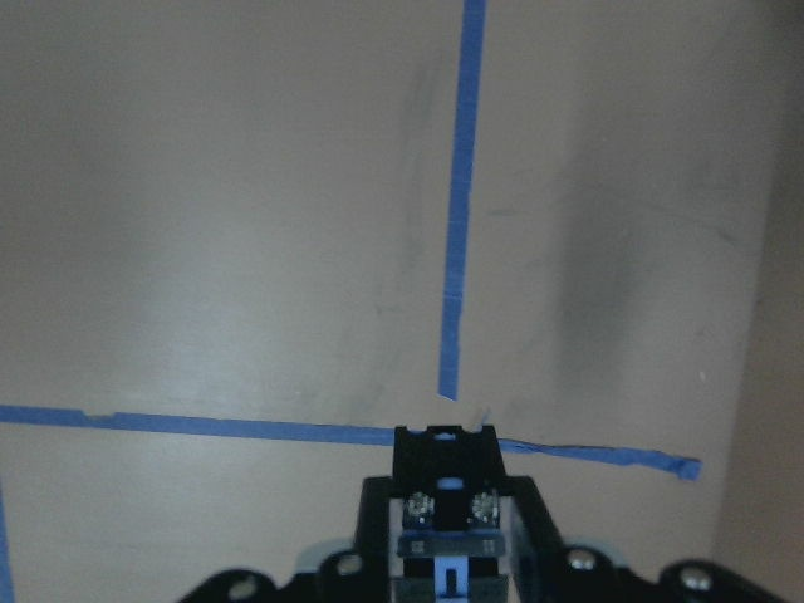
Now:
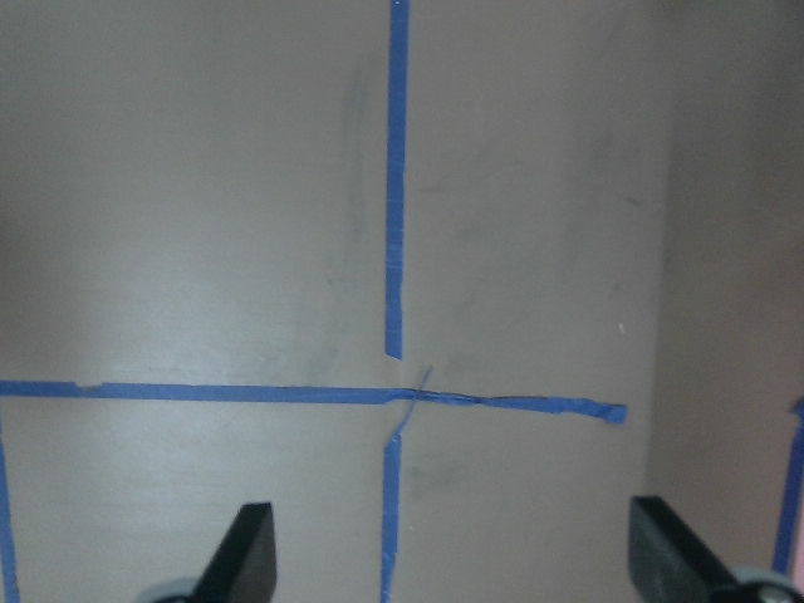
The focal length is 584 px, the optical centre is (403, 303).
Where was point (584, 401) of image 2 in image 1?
[655, 452]
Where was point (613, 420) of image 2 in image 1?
[685, 475]
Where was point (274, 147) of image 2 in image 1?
[323, 157]
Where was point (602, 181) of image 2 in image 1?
[696, 212]
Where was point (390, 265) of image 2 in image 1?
[448, 296]
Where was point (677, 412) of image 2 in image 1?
[756, 468]
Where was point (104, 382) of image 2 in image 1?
[118, 412]
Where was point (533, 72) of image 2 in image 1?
[628, 84]
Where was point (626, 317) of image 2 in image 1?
[709, 363]
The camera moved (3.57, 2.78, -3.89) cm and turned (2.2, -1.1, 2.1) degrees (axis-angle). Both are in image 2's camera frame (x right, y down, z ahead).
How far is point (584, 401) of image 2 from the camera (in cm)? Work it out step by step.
In image 1: (655, 452)
Lens distortion: small
With the camera's turn undone = (655, 452) rotated by (-2.2, 1.1, -2.1) degrees = (677, 468)
Parallax in x = 677 - 584 = 93 px
Pixels from centre = 677 - 403 = 274 px
Depth = (focal length * move right - pixels from centre * move ahead) / parallax = (584 * 3.57 - 274 * (-3.89)) / 93 = (2084.88 - (-1065.86)) / 93 = 3150.74 / 93 = 33.9 cm
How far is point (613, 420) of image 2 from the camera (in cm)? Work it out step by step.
In image 1: (685, 475)
Lens distortion: small
With the camera's turn undone = (685, 475) rotated by (-2.2, 1.1, -2.1) degrees = (709, 491)
Parallax in x = 709 - 613 = 96 px
Pixels from centre = 709 - 403 = 306 px
Depth = (focal length * move right - pixels from centre * move ahead) / parallax = (584 * 3.57 - 306 * (-3.89)) / 96 = (2084.88 - (-1190.34)) / 96 = 3275.22 / 96 = 34.1 cm
